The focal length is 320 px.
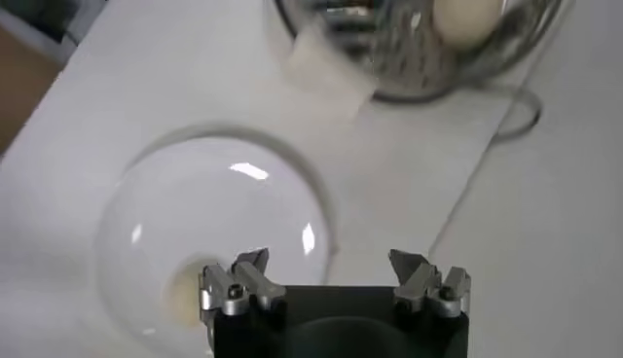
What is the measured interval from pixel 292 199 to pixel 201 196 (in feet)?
0.41

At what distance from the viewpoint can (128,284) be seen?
1.400 ft

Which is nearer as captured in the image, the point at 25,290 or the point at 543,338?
the point at 25,290

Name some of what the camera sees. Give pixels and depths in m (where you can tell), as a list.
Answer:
- plate (214, 210): 0.444 m
- cable (534, 116)
- baozi (184, 291): 0.440 m
- steamer (389, 57)

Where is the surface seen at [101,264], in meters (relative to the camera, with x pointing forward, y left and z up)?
(0.418, 0.282, -0.111)

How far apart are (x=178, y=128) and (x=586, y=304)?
0.76 meters

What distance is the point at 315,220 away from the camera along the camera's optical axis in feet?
1.49

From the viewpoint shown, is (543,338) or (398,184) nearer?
(398,184)

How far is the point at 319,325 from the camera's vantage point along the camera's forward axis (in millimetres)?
135

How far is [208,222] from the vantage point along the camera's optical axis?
17.45 inches

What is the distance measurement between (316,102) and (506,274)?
43.8 cm

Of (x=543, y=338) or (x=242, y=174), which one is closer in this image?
(x=242, y=174)

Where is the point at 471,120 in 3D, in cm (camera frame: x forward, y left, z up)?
(52.5, -25.9, 10.0)

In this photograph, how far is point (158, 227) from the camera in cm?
43.1

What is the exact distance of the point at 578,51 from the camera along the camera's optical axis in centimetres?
55.4

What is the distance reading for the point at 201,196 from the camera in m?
0.44

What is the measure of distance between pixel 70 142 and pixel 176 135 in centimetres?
13.0

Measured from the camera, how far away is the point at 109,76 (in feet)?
1.36
